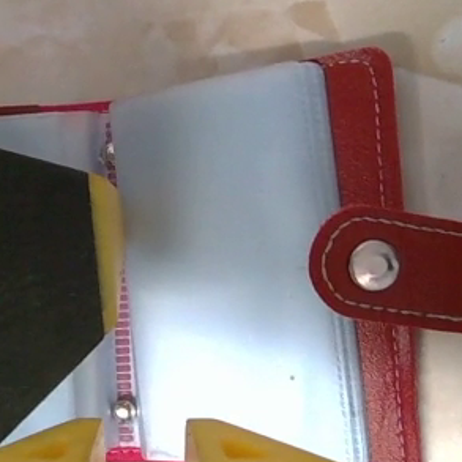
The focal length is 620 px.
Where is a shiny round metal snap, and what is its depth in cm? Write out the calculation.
Position in the image: (374, 267)
Opposite edges: (373, 240), (373, 290)
Apparent size = 290 - 240 = 50 px
True size ≈ 1.1 cm
Depth = focal length · true size / apparent size = 620 · 1.1 / 50 = 13.6 cm
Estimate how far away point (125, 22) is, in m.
0.182
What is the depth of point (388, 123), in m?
0.138
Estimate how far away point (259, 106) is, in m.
0.146
